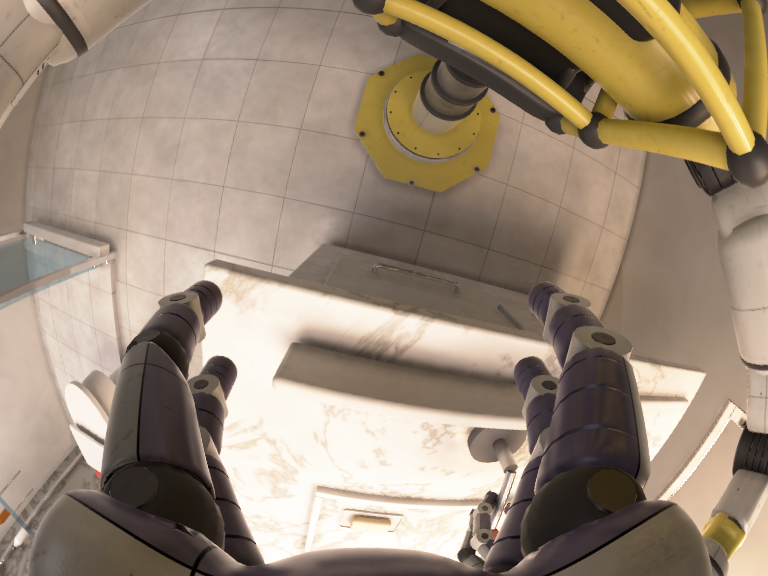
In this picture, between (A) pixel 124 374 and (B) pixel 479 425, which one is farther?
(B) pixel 479 425

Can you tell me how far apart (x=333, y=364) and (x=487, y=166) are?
1065 millimetres

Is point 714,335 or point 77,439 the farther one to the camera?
point 77,439

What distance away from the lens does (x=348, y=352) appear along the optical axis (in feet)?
1.392

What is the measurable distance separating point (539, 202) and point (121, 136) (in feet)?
6.984

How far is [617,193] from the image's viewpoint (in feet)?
3.919

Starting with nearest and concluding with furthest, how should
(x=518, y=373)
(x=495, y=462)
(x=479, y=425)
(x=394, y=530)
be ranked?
(x=518, y=373), (x=479, y=425), (x=495, y=462), (x=394, y=530)

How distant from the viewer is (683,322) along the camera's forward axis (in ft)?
2.748

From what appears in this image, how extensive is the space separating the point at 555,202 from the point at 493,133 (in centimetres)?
43.8

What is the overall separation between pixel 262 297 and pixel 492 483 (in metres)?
0.591

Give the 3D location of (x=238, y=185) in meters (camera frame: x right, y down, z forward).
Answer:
(-0.628, -0.443, 1.159)

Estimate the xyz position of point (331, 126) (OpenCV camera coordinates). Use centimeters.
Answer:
(-21.3, -65.6, 110.4)

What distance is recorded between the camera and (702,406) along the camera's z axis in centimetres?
63.4

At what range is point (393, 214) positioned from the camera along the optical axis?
1221mm

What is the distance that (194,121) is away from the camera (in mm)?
1054

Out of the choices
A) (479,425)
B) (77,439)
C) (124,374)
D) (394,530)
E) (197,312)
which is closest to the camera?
(124,374)

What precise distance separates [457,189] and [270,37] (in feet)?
3.589

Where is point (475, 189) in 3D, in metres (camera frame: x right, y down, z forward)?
(0.385, -0.415, 1.195)

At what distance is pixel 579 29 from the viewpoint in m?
0.175

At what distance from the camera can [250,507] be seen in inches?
21.81

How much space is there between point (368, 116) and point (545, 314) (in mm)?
1136

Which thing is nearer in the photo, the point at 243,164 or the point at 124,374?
the point at 124,374

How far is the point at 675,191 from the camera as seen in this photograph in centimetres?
93.1
